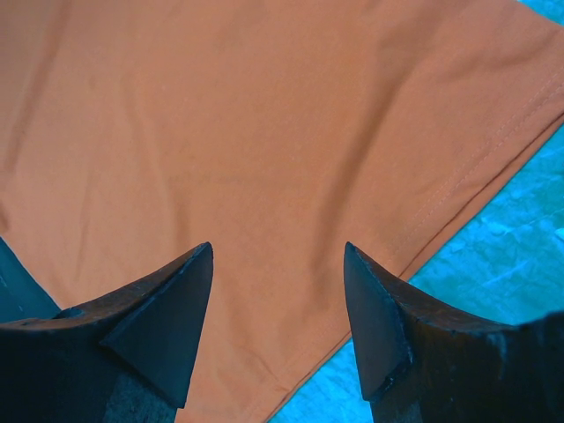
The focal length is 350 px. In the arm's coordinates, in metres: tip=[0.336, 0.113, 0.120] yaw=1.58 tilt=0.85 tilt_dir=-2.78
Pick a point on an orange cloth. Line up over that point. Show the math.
Orange cloth: at (277, 131)
Where the gripper would land: (339, 222)
Offset right in the picture: about -0.048 m
Offset up in the picture: about 0.066 m
Picture right, in the arm's axes = (cos(yaw), sin(yaw)) = (cos(1.58), sin(1.58)) = (-0.009, 1.000)
Picture up, in the arm's axes = (-sin(yaw), cos(yaw)) = (-1.000, -0.009)
Move = offset right * picture right + offset up * picture up = -0.048 * (-0.009, 1.000) + 0.066 * (-1.000, -0.009) = (-0.066, -0.049) m
Target = tip + move = (0.336, 0.113) + (-0.066, -0.049) = (0.270, 0.064) m
Distance to move = sqrt((-0.066)^2 + (-0.049)^2) = 0.082 m
Lined up before moving (within 0.02 m)? 0.082 >= 0.02, so no
